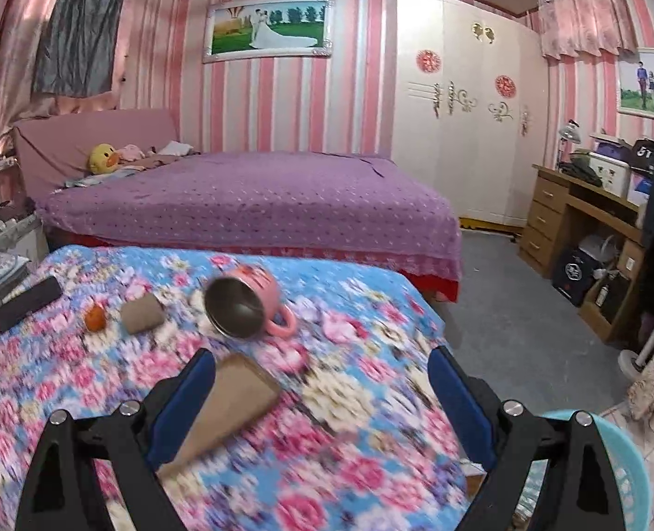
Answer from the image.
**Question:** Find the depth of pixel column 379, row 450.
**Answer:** 19.1 centimeters

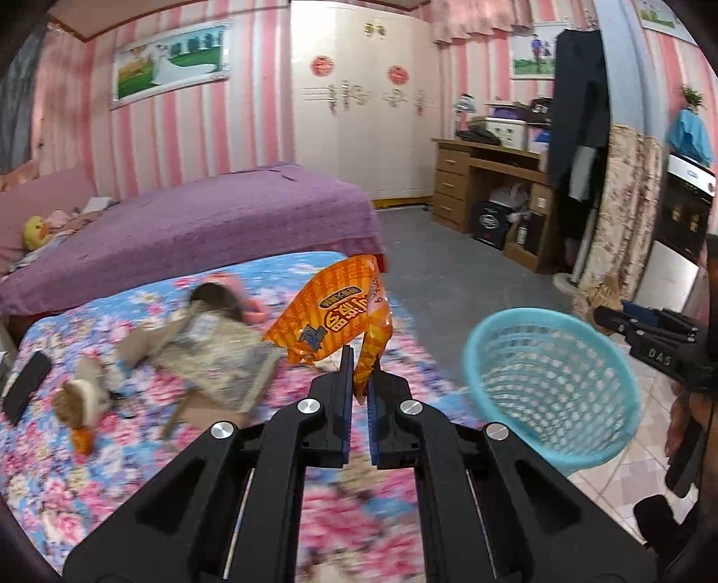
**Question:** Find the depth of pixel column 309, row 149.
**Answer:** 214.0 centimeters

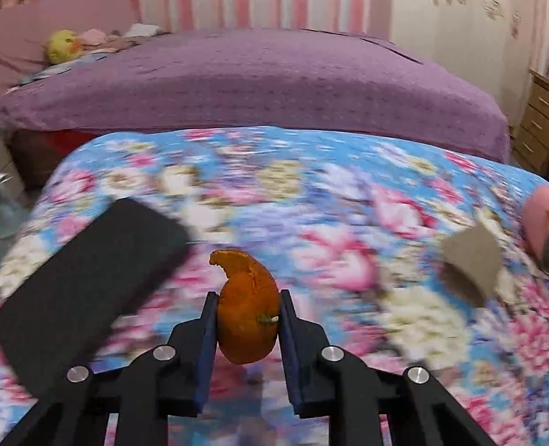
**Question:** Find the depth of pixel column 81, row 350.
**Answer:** 11.7 centimeters

